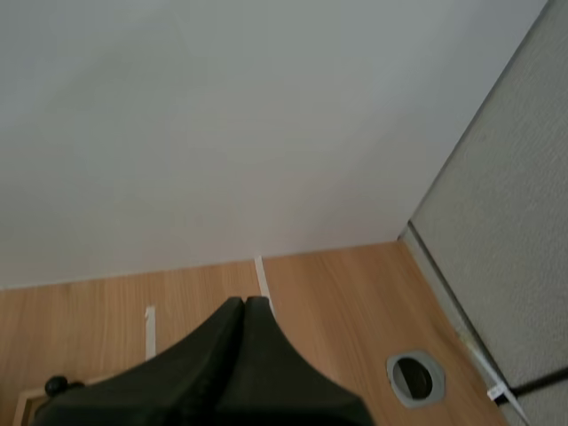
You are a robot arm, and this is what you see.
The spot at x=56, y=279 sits 0.480 metres from the camera.
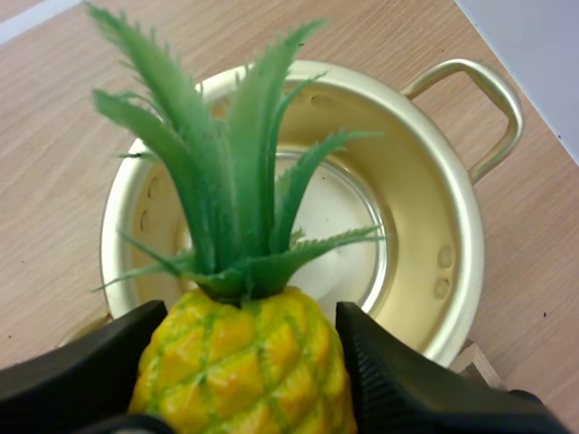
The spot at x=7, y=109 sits 0.214 metres from the camera.
